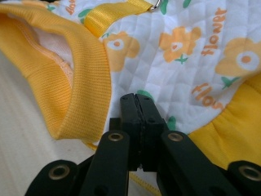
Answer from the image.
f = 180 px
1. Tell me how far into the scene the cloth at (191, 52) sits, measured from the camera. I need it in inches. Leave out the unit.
4.5
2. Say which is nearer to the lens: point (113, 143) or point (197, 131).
point (113, 143)
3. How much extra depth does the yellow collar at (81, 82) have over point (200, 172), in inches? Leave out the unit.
1.4
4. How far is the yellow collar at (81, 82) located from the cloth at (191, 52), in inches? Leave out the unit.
2.8
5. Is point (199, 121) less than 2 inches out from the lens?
Nope
